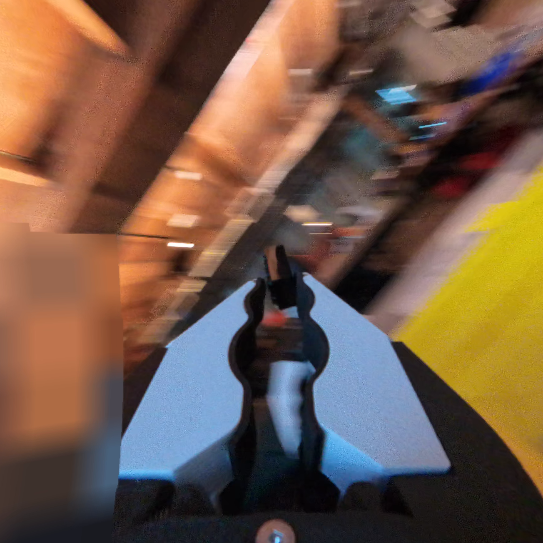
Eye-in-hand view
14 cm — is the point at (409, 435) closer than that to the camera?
yes
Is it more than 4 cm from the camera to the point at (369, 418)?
yes
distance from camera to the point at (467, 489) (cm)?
The point at (467, 489) sits about 5 cm away.
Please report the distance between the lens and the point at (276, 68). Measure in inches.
About 195 in from the camera.
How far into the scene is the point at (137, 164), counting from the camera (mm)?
Approximately 3928 mm.
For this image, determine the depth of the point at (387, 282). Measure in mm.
Estimated at 1836 mm.
